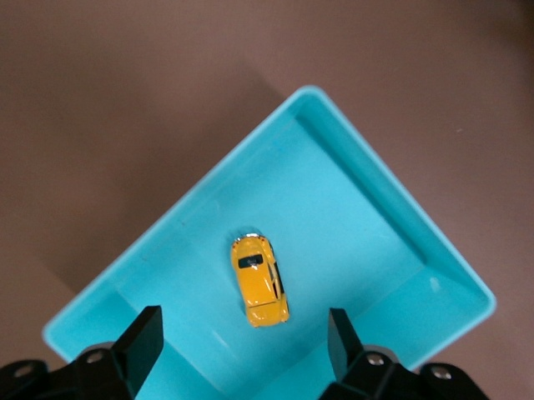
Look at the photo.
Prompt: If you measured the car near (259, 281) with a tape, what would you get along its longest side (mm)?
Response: Roughly 104mm at its longest.

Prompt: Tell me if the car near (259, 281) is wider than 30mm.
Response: yep

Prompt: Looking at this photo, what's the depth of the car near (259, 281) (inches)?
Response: Roughly 13.2in.

